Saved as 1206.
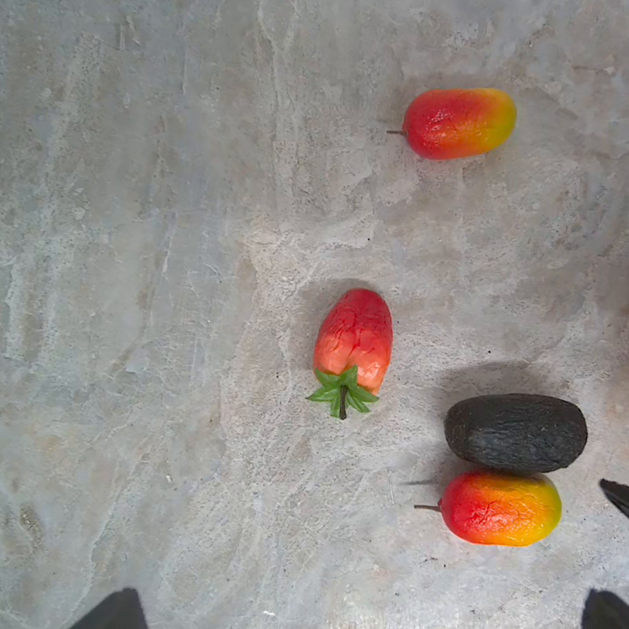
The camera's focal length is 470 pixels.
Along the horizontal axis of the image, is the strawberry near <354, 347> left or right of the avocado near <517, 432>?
left
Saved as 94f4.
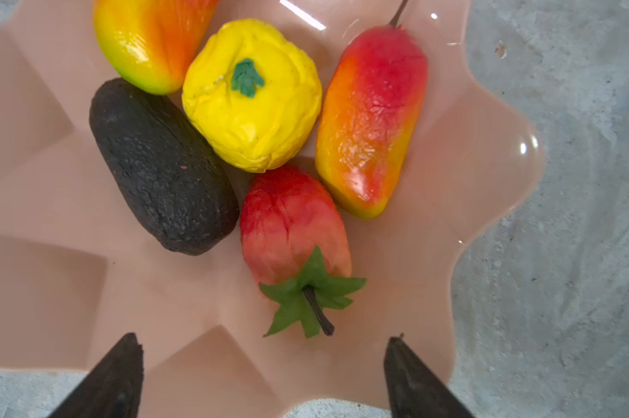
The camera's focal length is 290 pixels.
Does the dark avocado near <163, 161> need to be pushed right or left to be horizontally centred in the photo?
right
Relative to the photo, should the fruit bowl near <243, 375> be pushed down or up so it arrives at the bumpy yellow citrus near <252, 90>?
up
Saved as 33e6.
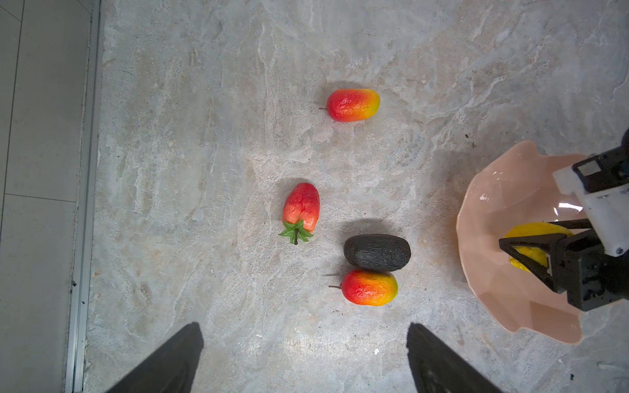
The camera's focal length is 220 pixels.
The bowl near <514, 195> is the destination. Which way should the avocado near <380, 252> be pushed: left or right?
right
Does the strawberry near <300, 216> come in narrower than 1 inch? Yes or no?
no
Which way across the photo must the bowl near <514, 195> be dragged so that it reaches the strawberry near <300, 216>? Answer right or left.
left
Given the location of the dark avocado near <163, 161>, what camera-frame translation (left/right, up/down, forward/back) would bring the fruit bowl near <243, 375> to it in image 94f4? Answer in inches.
left 1.3 inches, up 4.0 inches, back 0.7 inches
